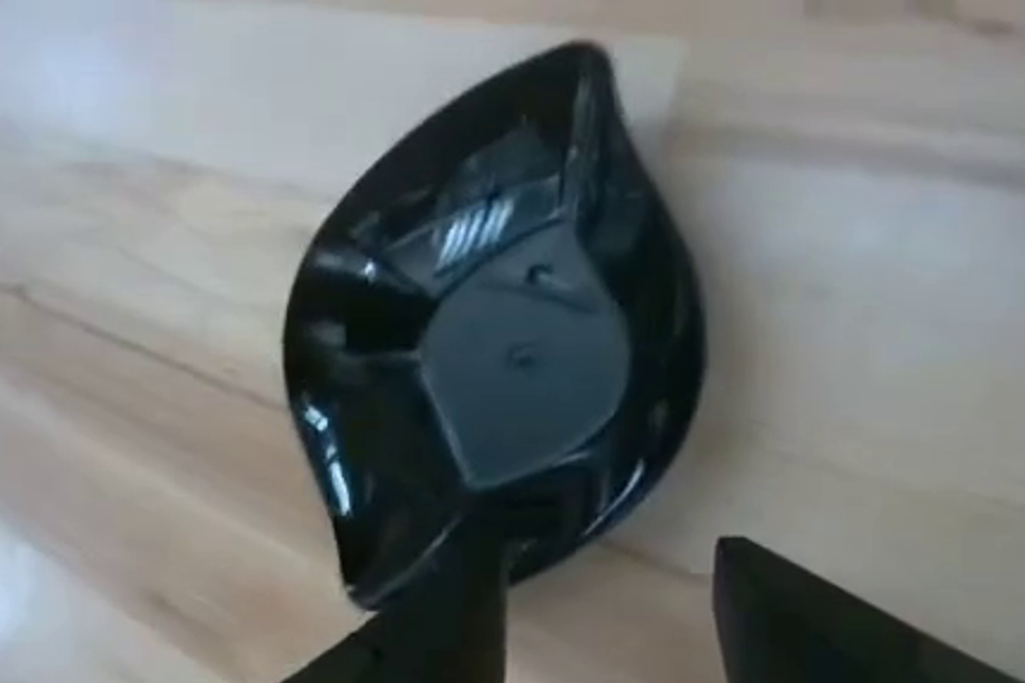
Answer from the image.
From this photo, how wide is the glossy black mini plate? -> 88mm
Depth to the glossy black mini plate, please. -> 149mm
